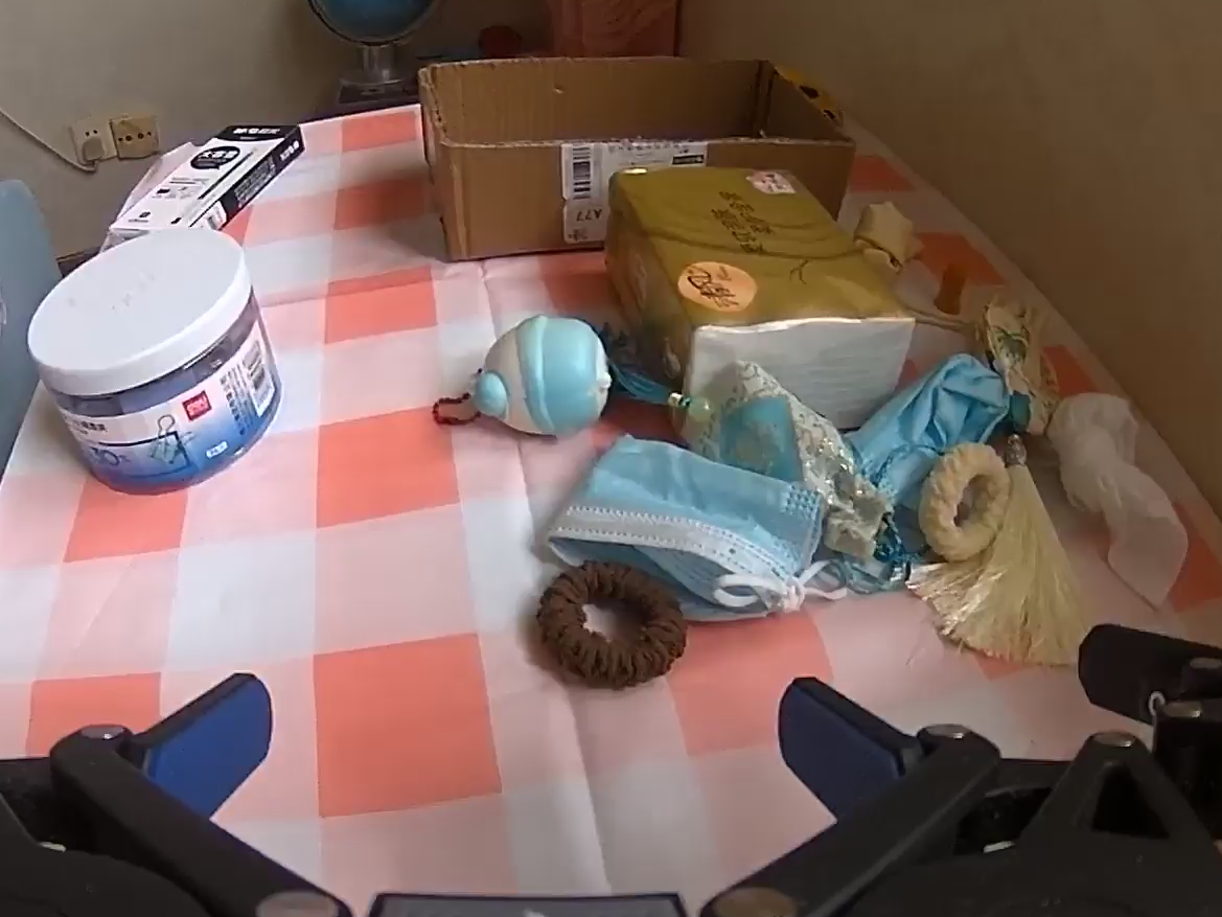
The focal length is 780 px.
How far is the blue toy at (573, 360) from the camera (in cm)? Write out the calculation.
Physical size ≈ 4.5 cm
Opposite edges: (567, 435), (578, 318)
Size in pixels = sqrt((578 - 567)^2 + (435 - 318)^2) = 118 px
Depth = focal length * physical size / size in pixels = 780 * 4.5 / 118 = 29.7 cm
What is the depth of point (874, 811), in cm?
7.3
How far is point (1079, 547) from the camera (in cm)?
26.3
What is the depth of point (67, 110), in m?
1.117
